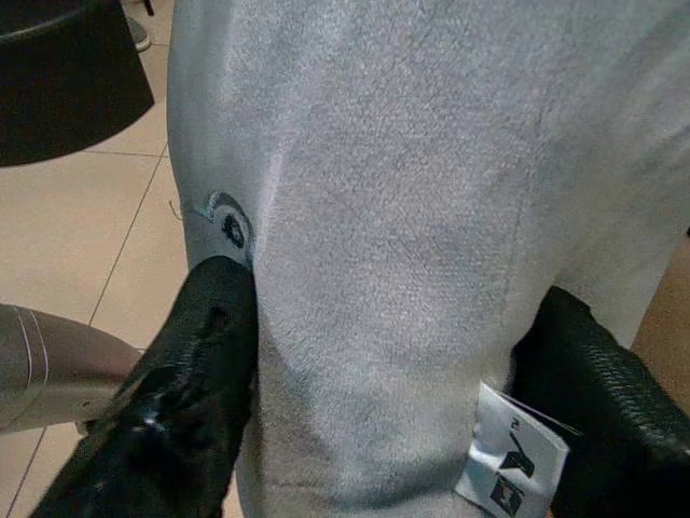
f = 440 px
**Question:** If I'm looking through this camera, how far away is the small white tag @ [507, 447]?
**Answer:** Maybe 7.1cm.

**Question:** Let me check the distance from the small white tag @ [507, 447] to the point at [656, 169].
**Answer:** It comes to 5.3cm.

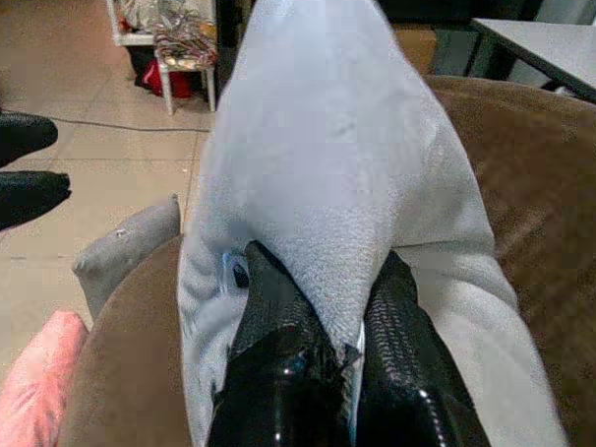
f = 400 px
**Question:** If I'm looking through this camera, how far away is the point at [313, 98]?
**Answer:** Maybe 9.5cm.

**Question:** Let me check the distance from the point at [71, 316] to the pink cushion @ [24, 389].
**Answer:** It comes to 12.7cm.

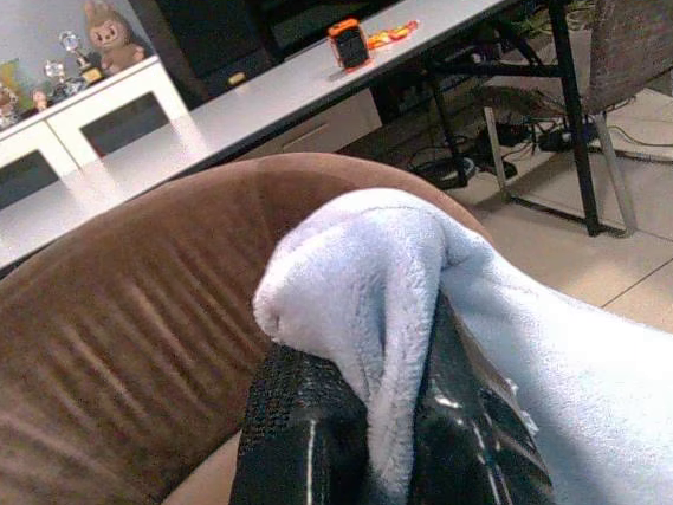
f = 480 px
**Question:** If I'm looking through this camera, how far away is the plush fabric @ [357, 282]?
**Answer:** Maybe 6.5cm.

**Question:** Let me check the distance from the plush fabric @ [357, 282] to the point at [396, 38].
**Answer:** It comes to 108.0cm.

